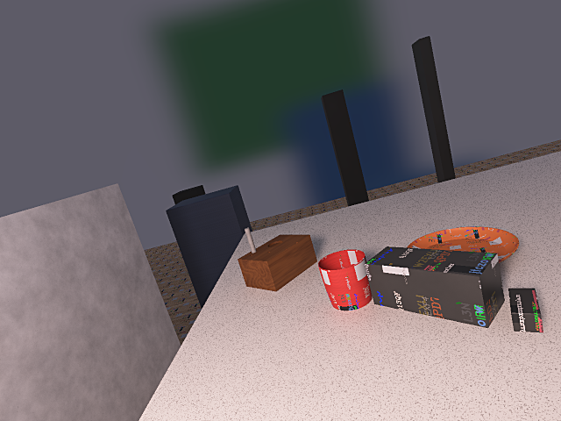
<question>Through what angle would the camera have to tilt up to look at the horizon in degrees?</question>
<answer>12</answer>
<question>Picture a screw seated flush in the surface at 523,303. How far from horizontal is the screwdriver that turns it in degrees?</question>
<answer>90</answer>
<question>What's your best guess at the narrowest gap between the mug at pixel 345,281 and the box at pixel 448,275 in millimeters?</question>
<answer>5</answer>
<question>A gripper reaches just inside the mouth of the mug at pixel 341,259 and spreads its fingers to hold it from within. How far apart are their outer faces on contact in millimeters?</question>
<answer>69</answer>
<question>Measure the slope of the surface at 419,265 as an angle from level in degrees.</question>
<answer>1</answer>
